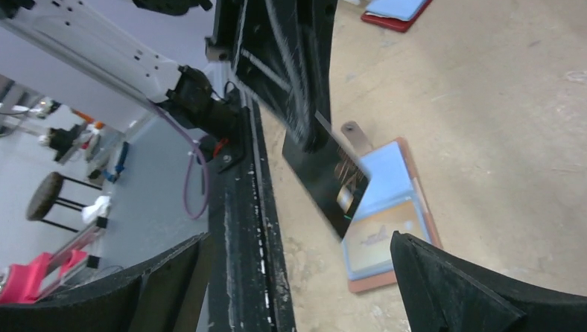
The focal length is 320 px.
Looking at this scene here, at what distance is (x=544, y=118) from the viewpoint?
292mm

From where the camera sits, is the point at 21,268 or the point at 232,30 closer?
the point at 232,30

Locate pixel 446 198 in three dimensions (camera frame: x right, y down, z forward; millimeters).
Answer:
(156, 33, 322)

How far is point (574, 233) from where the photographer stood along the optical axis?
24.4 centimetres

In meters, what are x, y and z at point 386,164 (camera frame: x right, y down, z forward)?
(0.106, -0.001, 0.366)

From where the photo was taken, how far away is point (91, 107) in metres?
1.06

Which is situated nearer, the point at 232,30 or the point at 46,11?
the point at 232,30

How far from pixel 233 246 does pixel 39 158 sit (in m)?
3.09

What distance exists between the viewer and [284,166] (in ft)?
1.66

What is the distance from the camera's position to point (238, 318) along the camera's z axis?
42.9cm

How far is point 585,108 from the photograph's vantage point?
0.899ft

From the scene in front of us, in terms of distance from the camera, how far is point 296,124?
19.7 centimetres

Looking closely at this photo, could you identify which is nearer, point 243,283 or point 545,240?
point 545,240

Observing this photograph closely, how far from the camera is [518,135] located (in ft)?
0.99

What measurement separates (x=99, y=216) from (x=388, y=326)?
2.627 feet

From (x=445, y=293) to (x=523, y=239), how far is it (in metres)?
0.23

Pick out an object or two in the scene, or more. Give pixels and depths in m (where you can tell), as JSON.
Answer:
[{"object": "card", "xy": [324, 177]}, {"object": "black table rail", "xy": [241, 233], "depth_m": 0.498}, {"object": "holder", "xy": [425, 211], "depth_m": 0.328}]
